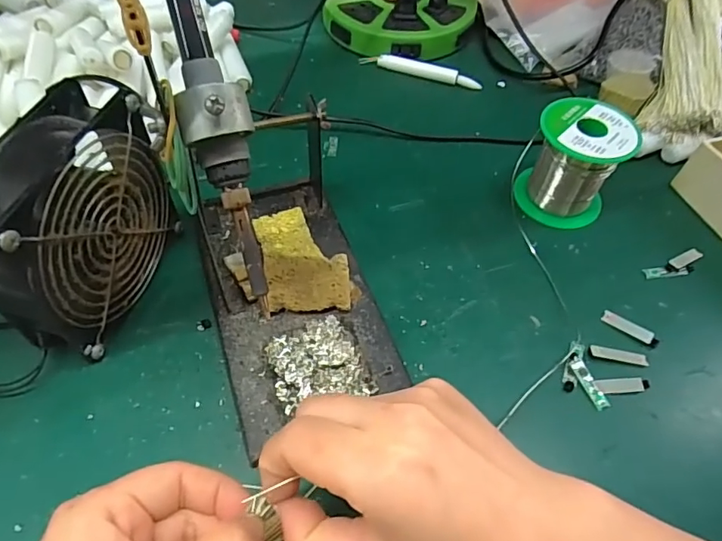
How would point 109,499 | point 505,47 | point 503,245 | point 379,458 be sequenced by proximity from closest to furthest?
point 379,458, point 109,499, point 503,245, point 505,47

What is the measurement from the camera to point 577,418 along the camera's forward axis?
1.002ft

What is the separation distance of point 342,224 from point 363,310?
0.08 meters

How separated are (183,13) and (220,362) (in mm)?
191

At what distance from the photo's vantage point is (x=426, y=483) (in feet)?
0.55

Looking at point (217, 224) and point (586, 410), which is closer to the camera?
point (586, 410)

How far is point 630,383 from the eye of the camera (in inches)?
12.30

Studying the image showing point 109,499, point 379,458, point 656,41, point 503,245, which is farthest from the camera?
point 656,41

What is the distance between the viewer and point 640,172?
42.0cm

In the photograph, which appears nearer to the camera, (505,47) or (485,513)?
(485,513)

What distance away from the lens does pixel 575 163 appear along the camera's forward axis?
0.36 metres

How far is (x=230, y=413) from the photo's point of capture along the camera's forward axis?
11.46 inches

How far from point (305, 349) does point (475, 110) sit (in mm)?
283

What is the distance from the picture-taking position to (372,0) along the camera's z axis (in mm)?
501

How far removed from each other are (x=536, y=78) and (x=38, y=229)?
17.35 inches

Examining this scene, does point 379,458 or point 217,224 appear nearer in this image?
point 379,458

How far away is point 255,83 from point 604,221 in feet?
1.06

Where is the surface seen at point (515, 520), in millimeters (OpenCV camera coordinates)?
(54, 88, 178)

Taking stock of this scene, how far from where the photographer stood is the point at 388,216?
0.39m

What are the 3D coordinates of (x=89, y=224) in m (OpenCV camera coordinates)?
(-0.144, -0.024, 0.264)

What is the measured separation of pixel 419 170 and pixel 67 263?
0.27 m

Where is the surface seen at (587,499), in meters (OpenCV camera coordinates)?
(0.088, 0.089, 0.198)

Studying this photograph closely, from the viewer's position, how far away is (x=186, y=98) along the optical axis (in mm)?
200
